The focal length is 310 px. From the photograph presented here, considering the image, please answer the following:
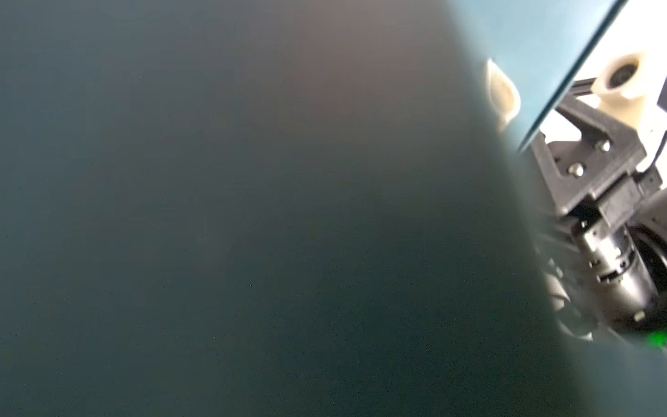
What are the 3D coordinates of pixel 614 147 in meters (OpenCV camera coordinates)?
(0.169, -0.034, 0.177)

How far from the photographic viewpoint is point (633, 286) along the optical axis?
0.213m

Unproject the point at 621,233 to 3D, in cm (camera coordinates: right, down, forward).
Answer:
(19.6, 1.5, 20.2)

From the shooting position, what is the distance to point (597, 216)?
185 mm

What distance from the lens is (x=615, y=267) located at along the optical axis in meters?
0.207

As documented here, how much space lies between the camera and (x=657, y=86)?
20.1cm

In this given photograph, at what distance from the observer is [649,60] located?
205mm

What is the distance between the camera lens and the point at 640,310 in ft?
0.723

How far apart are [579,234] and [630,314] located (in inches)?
3.65

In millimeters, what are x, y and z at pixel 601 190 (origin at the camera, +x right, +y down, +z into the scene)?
(162, -10, 179)

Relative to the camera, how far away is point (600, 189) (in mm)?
178

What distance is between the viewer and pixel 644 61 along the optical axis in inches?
8.17

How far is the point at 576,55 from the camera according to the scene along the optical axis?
101 millimetres
